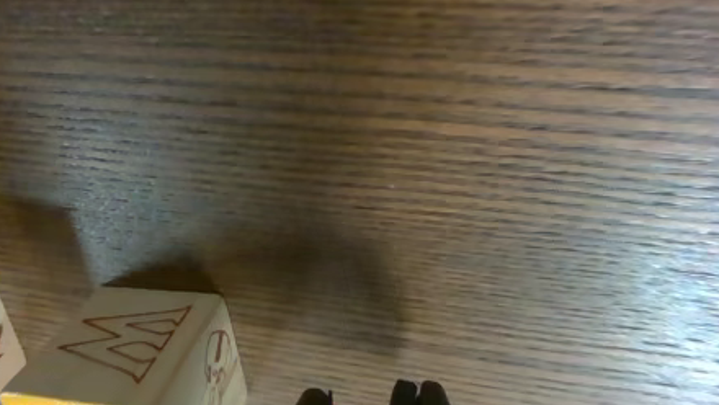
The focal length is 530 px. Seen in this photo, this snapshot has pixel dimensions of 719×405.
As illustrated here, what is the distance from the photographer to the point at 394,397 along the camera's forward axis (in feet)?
0.28

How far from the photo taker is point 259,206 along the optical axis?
97 millimetres

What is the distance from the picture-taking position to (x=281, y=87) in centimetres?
8.6

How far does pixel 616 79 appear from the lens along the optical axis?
77 millimetres

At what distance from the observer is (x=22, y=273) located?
11.7 cm

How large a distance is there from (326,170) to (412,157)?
15 millimetres

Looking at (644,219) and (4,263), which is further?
(4,263)

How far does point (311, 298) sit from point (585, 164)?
56mm

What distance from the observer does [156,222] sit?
103mm

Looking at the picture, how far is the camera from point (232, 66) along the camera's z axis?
8.5 centimetres

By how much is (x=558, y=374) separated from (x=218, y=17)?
8.9 cm

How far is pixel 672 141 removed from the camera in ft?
0.26

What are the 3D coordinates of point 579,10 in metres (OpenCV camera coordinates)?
(0.030, -0.026, 0.074)

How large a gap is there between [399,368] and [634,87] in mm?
68

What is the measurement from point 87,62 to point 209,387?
0.06m

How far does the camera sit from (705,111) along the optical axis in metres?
0.08

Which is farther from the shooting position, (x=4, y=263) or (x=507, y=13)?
(x=4, y=263)

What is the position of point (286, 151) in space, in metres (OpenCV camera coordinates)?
(-0.013, -0.009, 0.091)

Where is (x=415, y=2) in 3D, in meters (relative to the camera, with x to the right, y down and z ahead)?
(0.008, -0.028, 0.077)

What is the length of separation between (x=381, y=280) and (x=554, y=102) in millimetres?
43

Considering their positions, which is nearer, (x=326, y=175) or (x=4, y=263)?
(x=326, y=175)
